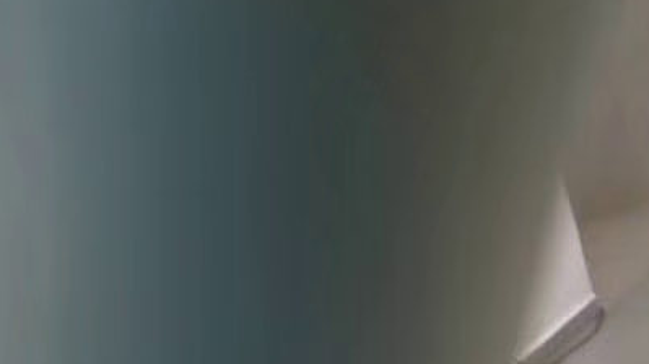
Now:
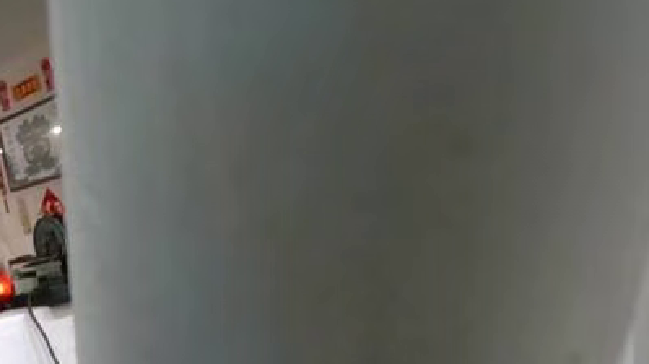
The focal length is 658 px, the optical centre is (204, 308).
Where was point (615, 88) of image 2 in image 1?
out of view
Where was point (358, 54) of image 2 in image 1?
out of view
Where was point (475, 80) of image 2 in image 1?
out of view
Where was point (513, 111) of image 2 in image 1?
out of view
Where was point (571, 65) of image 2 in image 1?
out of view
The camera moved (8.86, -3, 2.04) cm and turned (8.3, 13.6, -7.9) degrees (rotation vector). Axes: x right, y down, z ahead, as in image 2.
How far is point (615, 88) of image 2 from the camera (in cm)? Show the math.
In image 1: out of view, so can't triangulate
Depth ≈ 4.7 cm
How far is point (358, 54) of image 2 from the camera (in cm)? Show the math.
In image 1: out of view, so can't triangulate
Depth ≈ 4.4 cm
